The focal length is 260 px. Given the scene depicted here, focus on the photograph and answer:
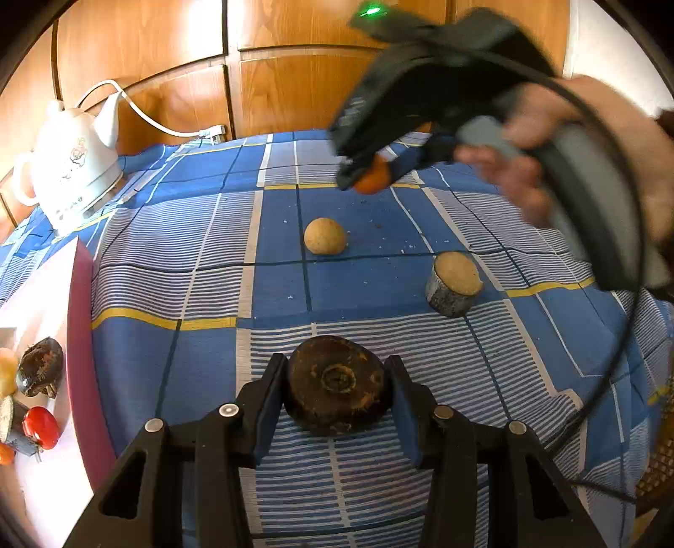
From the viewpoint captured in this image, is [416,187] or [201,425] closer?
[201,425]

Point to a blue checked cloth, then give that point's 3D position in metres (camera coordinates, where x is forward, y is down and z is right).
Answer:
(210,236), at (0.185, -0.046, -0.098)

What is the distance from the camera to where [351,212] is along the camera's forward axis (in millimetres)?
214

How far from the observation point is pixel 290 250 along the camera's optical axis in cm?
17.9

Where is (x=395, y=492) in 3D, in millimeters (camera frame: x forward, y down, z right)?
(81, 81, 25)

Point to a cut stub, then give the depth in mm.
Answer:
(454, 284), 134 mm

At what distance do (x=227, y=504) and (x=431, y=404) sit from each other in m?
0.070

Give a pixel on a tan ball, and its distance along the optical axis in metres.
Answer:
(324, 236), 0.164 metres

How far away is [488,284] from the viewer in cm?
16.4

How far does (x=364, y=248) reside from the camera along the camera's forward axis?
183 mm

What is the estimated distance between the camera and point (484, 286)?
163 mm

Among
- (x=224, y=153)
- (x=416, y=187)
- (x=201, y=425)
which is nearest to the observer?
(x=201, y=425)

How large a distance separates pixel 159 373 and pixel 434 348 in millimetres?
146

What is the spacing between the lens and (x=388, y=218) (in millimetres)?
211

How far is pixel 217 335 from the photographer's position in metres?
0.129

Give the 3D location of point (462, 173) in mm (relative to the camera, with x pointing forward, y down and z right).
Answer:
(297, -165, 175)

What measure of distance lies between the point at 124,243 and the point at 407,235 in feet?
0.794

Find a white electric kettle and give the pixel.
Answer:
[71,168]

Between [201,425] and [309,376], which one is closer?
[201,425]

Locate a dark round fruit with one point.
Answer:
[336,384]

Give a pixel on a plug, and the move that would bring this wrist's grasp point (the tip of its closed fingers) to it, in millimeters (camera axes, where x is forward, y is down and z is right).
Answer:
(212, 131), offset (204, -306, -203)

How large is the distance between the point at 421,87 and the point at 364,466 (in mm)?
163

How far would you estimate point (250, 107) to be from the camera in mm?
344
